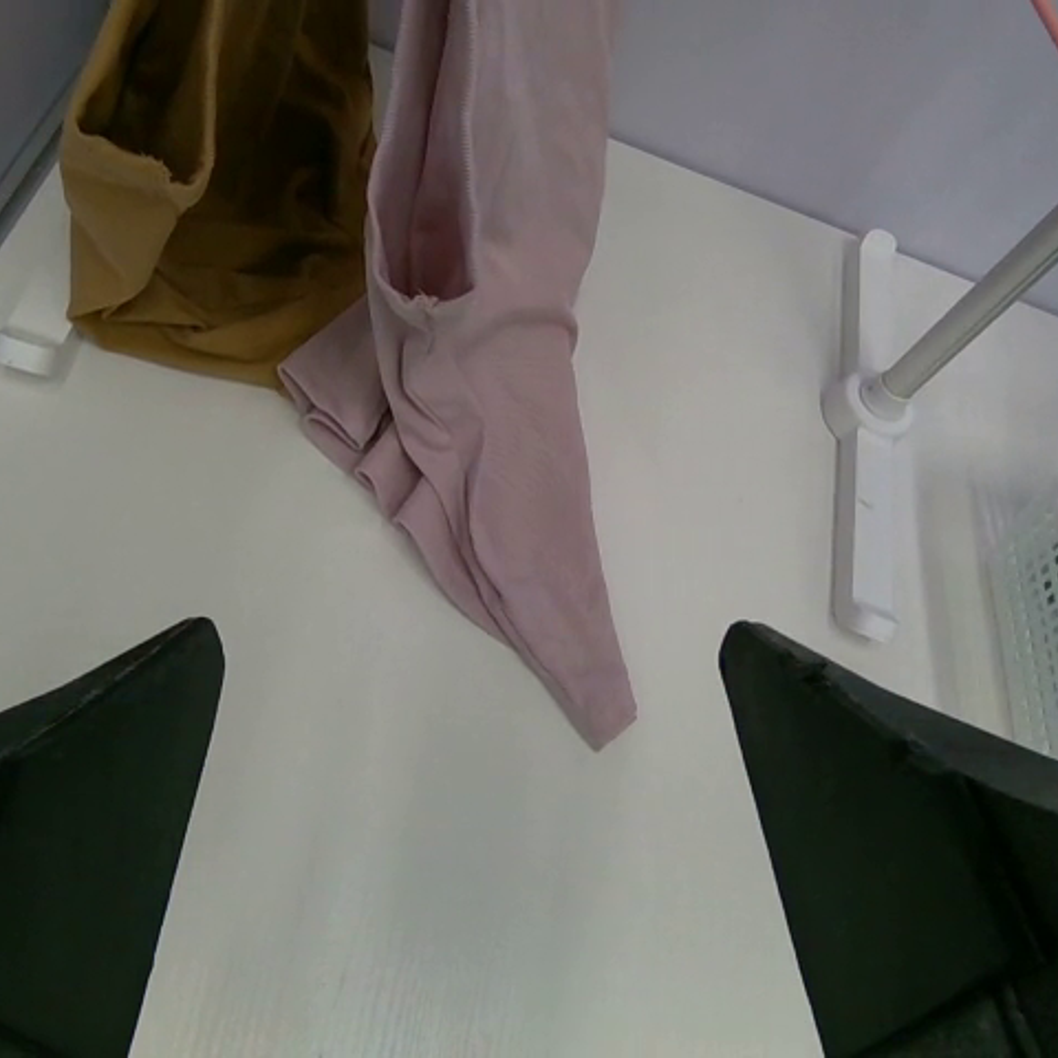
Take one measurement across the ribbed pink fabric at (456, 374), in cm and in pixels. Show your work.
True size ≈ 17.0 cm
Endpoints: (283, 379), (571, 371)
Apparent size = √((571 - 283)² + (379 - 371)²) = 288 px
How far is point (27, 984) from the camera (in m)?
0.088
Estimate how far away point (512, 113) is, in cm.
38.8
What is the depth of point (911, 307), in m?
0.702
